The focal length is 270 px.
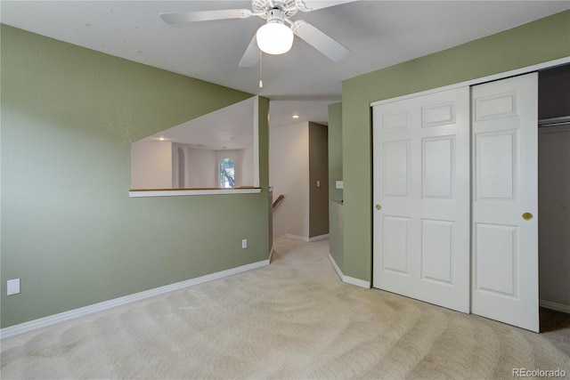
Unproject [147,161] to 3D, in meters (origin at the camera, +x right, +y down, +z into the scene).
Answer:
(-3.41, -0.71, 6.70)

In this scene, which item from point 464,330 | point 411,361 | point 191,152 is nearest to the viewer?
point 411,361

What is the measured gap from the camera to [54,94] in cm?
216

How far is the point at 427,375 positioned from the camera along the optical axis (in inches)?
60.7

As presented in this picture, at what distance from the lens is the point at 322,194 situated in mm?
5473

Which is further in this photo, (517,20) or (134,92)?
(134,92)

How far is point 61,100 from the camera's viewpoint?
7.18ft

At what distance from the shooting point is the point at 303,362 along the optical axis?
64.9 inches

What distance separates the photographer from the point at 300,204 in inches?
212

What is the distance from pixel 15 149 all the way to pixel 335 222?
3154 millimetres

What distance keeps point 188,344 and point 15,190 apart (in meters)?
1.71

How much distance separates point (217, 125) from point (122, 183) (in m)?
2.41

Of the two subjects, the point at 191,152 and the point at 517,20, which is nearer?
the point at 517,20

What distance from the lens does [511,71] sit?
203cm

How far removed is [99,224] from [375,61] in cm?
293

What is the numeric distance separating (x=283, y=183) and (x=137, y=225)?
3.46m

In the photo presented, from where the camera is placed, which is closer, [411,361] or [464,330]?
[411,361]

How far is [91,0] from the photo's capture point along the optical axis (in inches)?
67.1

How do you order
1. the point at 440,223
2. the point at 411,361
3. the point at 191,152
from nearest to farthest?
the point at 411,361
the point at 440,223
the point at 191,152

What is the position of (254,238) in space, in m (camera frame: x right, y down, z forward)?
(-0.40, 0.64, 3.55)

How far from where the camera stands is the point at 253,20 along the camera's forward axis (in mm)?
1917

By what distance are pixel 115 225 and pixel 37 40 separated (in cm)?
156

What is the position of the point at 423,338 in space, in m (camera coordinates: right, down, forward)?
(0.97, 1.04, 1.90)
